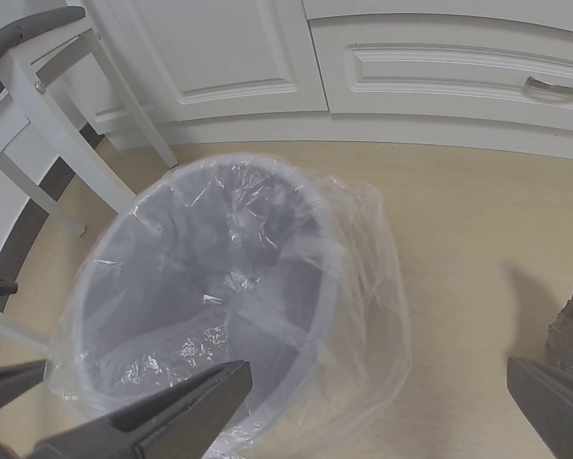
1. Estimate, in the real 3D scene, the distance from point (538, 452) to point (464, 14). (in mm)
Roughly 579 millimeters
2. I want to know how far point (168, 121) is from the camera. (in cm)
Roughly 69.9 centimeters
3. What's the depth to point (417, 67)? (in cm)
Roughly 36.2 centimeters
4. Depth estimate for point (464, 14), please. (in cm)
Roughly 25.6 centimeters
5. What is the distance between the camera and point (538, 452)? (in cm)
Roughly 18.1 centimeters
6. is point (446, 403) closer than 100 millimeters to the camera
No
